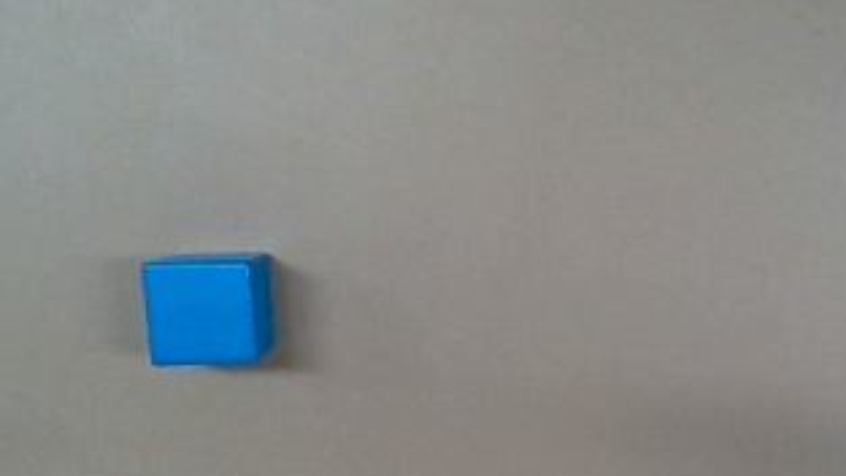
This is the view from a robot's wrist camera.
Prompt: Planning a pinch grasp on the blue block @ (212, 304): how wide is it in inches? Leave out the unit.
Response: 2.3

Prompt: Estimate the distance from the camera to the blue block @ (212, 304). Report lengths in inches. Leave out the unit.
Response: 19.2

